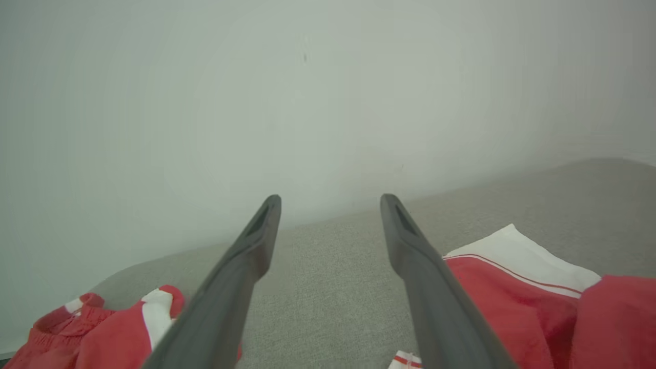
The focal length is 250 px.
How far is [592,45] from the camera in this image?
20.97 inches

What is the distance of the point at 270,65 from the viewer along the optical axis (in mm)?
426

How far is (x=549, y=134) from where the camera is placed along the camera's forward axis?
61.3cm

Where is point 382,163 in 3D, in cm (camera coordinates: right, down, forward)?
(11.8, -7.3, 55.0)

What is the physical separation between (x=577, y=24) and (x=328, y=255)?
2.404ft

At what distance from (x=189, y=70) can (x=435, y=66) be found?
45.2 centimetres

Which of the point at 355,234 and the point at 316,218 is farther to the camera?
the point at 316,218

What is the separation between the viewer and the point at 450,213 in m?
0.391

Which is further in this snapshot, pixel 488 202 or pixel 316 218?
pixel 316 218

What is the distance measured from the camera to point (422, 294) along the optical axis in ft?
0.224

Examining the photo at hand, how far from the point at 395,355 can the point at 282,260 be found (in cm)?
18.4

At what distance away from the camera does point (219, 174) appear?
1.589 ft

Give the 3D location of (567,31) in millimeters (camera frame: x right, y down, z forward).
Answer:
(520, -362, 507)

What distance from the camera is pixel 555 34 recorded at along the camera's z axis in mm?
505

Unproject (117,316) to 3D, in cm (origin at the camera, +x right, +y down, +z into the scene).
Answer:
(-20.1, 11.4, 22.5)

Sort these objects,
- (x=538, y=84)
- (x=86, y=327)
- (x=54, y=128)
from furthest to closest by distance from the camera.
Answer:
(x=538, y=84)
(x=54, y=128)
(x=86, y=327)

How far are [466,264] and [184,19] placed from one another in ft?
1.696

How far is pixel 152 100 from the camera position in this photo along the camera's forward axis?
40.9 cm

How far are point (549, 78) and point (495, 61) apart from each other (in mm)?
166

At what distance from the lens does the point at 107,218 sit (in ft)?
1.548

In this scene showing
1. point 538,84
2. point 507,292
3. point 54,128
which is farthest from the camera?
point 538,84

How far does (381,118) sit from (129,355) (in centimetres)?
50.8

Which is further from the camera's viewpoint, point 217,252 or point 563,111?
point 563,111
